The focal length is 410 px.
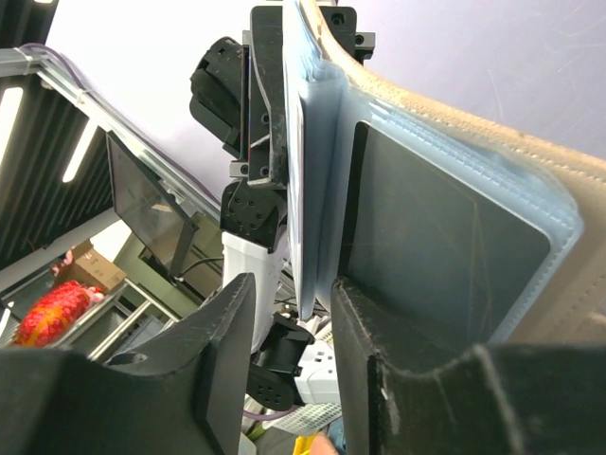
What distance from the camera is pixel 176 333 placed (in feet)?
0.295

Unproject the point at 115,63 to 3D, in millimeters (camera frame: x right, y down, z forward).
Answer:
(-328, -284, 709)

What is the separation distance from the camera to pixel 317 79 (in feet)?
0.347

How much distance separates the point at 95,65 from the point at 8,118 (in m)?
2.305

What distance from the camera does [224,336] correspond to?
3.42 inches

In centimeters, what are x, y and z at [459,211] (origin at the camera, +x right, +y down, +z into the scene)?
(3.2, -0.3, 8.3)

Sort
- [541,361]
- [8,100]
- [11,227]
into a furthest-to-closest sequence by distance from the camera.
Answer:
[11,227]
[8,100]
[541,361]

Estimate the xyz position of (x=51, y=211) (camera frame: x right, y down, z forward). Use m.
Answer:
(-2.415, -0.149, 3.886)

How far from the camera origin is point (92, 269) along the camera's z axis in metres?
3.838

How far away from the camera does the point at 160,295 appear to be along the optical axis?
4072mm

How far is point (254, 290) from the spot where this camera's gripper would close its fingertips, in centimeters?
1.6

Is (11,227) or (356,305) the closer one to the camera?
(356,305)

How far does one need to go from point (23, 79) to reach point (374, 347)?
3103 mm

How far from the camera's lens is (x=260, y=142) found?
227 millimetres

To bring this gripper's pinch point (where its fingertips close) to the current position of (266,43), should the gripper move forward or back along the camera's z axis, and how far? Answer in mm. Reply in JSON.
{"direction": "forward", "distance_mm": 66}

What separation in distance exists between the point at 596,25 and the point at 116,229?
4.308 metres

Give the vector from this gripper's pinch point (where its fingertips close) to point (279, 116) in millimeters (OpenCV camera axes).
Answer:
(-6, -70, 38)

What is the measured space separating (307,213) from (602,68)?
592 millimetres

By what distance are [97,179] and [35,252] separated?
0.927m

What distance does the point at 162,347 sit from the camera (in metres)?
0.080

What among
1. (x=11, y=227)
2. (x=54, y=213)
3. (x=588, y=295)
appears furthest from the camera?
(x=54, y=213)

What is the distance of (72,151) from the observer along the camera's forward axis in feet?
11.630

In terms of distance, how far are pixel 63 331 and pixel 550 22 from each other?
151.73 inches

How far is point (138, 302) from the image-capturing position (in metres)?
4.045

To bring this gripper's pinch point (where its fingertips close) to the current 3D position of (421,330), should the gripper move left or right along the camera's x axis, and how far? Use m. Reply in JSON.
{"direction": "right", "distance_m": 0.036}

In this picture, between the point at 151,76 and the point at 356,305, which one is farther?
the point at 151,76
